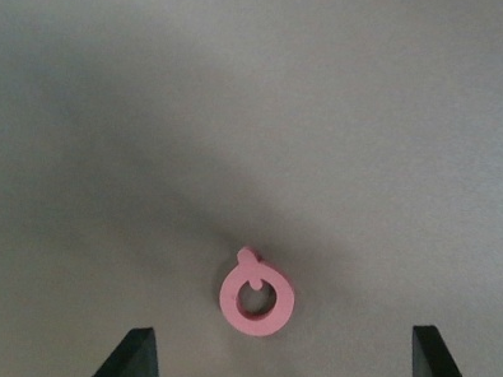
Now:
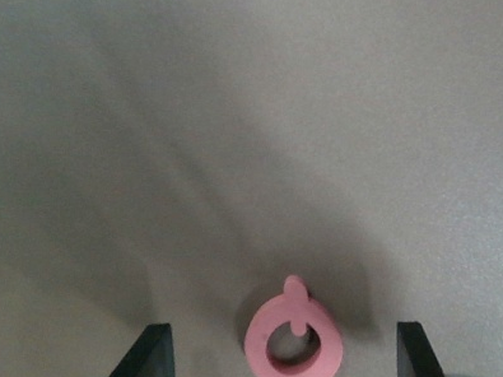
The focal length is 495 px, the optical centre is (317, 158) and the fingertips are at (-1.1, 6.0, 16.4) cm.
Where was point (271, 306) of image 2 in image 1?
[234, 272]
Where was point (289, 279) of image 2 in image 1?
[242, 249]
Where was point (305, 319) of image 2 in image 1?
[260, 277]
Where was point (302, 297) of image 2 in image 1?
[253, 260]
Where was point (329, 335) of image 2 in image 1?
[281, 285]
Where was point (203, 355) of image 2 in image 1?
[179, 313]
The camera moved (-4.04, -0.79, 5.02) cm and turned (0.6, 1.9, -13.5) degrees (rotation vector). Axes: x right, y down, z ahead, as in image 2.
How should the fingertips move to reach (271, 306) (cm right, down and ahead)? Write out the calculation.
Match in image 1: (234, 272)
Lens distortion: small
Without the rotation = (234, 272) rotated by (-0.6, -1.9, 13.5) degrees = (192, 254)
Parallax in x = 192 − 271 = -79 px
Pixels from centre = 192 − 317 = -125 px
Depth = (focal length × move right − pixels from centre × move ahead) ÷ parallax = (495 × (-4.04) − (-125) × 5.02) ÷ (-79) = (-1999.8 − (-627.5)) ÷ (-79) = -1372.3 ÷ (-79) = 17.4 cm
Right of the camera = (x − centre x) × depth ÷ focal length = (271 − 317) × 17.4 ÷ 495 = -1.6 cm
Down from the camera = (y − centre y) × depth ÷ focal length = (306 − 158) × 17.4 ÷ 495 = 5.2 cm
From the fingertips = (right, down, depth) − fingertips = (-1.6, 5.2, 17.4) − (-1.1, 6.0, 16.4) = (-0.5, -0.8, 1.0) cm
Would closing now pinch that exact spot? maybe
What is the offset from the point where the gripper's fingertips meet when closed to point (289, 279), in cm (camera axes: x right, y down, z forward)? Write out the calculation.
Match in image 1: (242, 249)
Lens distortion: small
Without the rotation = (242, 249) rotated by (-0.6, -1.9, 13.5) degrees = (205, 233)
Parallax in x = 205 − 289 = -84 px
Pixels from centre = 205 − 317 = -112 px
Depth = (focal length × move right − pixels from centre × move ahead) ÷ parallax = (495 × (-4.04) − (-112) × 5.02) ÷ (-84) = (-1999.8 − (-562.24)) ÷ (-84) = -1437.56 ÷ (-84) = 17.1 cm
Right of the camera = (x − centre x) × depth ÷ focal length = (289 − 317) × 17.1 ÷ 495 = -1.0 cm
Down from the camera = (y − centre y) × depth ÷ focal length = (279 − 158) × 17.1 ÷ 495 = 4.2 cm
From the fingertips = (right, down, depth) − fingertips = (-1.0, 4.2, 17.1) − (-1.1, 6.0, 16.4) = (0.1, -1.8, 0.7) cm
Would closing now pinch that exact spot? maybe
